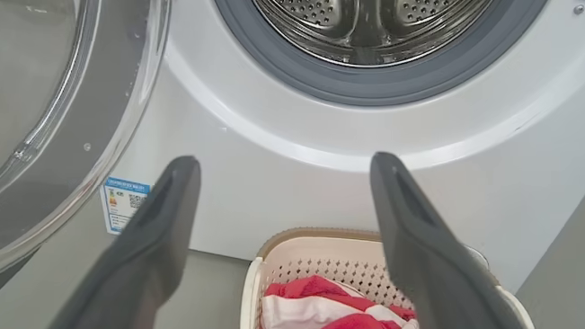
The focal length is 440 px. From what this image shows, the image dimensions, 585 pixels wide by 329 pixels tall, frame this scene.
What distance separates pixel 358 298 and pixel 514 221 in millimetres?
212

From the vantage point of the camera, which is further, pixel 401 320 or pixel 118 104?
pixel 401 320

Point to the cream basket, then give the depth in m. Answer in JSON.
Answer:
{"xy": [284, 255], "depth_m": 0.570}

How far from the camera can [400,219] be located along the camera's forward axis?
83 millimetres

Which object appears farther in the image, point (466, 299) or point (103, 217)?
point (103, 217)

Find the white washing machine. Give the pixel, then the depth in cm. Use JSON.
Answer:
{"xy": [284, 169], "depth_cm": 54.3}

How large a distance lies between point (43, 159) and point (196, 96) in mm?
206

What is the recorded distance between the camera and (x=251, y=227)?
0.617m

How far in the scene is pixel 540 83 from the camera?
17.76 inches

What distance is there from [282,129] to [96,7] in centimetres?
26.9

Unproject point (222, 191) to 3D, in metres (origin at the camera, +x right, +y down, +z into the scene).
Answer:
(-0.090, 0.033, 0.580)

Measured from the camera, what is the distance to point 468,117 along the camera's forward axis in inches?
19.22

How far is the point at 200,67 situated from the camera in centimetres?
48.7

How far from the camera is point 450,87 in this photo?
46.9 cm

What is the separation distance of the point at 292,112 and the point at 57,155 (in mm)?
268

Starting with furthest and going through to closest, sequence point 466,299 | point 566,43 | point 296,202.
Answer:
point 296,202 > point 566,43 > point 466,299

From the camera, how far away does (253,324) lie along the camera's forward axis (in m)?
0.483

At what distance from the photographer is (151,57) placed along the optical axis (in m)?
0.293

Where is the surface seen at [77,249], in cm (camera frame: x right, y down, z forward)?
(-31.6, 12.4, 66.1)
